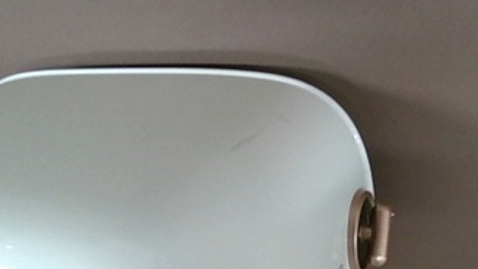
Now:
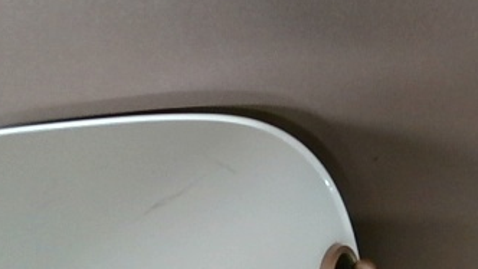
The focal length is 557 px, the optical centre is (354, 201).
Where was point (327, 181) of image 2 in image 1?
[355, 135]
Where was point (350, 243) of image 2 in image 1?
[370, 188]
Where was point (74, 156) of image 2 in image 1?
[150, 98]
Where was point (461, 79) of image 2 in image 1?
[472, 61]
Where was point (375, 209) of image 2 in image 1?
[388, 163]
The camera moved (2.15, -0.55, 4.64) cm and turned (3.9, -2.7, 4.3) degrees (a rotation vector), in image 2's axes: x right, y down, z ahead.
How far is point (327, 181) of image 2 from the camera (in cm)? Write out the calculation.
In image 1: (355, 135)
Lens distortion: small
With the camera's turn undone = (355, 135) rotated by (-3.9, 2.7, -4.3) degrees = (378, 172)
Parallax in x = 378 − 327 = 51 px
Pixels from centre = 378 − 354 = 24 px
Depth = (focal length × move right − pixels from centre × move ahead) / parallax = (557 × 2.15 − 24 × 4.64) / 51 = (1197.55 − 111.36) / 51 = 1086.19 / 51 = 21.3 cm
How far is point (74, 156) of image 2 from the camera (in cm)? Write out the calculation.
In image 1: (150, 98)
Lens distortion: small
With the camera's turn undone = (150, 98) rotated by (-3.9, 2.7, -4.3) degrees = (175, 152)
Parallax in x = 175 − 74 = 101 px
Pixels from centre = 175 − 354 = -179 px
Depth = (focal length × move right − pixels from centre × move ahead) / parallax = (557 × 2.15 − (-179) × 4.64) / 101 = (1197.55 − (-830.56)) / 101 = 2028.11 / 101 = 20.1 cm
